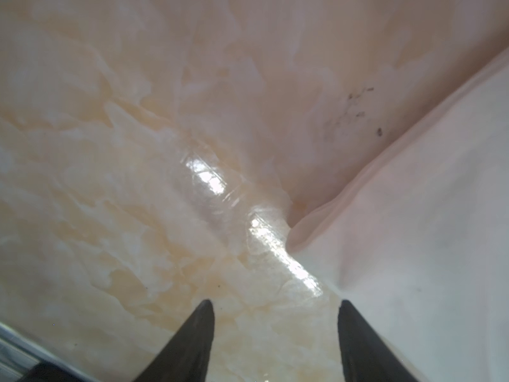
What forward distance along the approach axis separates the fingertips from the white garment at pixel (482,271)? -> Around 1.5 centimetres
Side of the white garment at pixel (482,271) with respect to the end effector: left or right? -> Right
